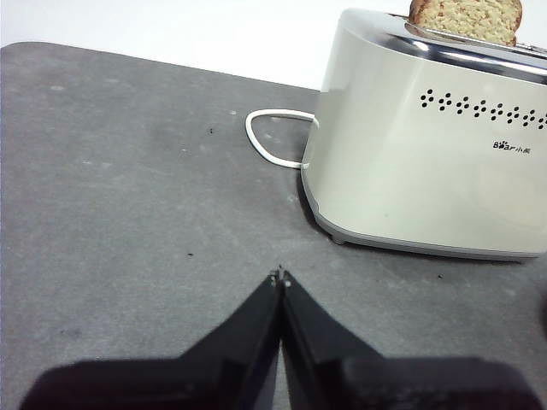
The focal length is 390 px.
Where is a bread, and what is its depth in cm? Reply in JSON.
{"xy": [487, 20], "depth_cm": 34.3}
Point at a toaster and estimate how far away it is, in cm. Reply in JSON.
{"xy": [424, 161], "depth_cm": 29.9}
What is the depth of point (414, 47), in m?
0.260
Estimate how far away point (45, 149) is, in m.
0.405
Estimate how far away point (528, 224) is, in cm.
34.3
